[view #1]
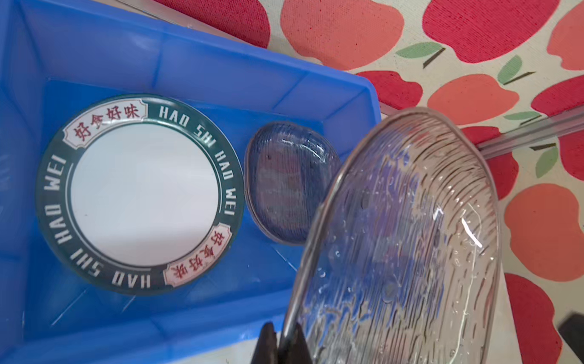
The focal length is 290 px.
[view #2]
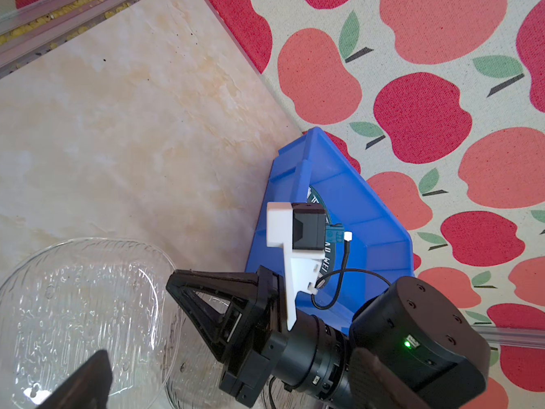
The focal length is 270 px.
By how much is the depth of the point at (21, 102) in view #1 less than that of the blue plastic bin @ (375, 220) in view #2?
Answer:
0.394 m
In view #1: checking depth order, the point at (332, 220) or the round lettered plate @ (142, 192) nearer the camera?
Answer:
the point at (332, 220)
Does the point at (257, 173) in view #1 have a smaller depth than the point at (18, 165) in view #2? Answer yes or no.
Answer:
no
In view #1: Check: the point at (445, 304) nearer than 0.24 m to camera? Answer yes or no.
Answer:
yes
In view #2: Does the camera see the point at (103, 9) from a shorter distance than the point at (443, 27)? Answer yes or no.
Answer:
yes
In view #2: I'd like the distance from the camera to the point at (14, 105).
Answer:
approx. 0.228 m
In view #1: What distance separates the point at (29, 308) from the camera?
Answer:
approx. 0.215 m
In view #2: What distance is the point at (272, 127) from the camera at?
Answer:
approx. 0.531 m
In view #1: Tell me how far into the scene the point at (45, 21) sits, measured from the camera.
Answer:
approx. 0.201 m
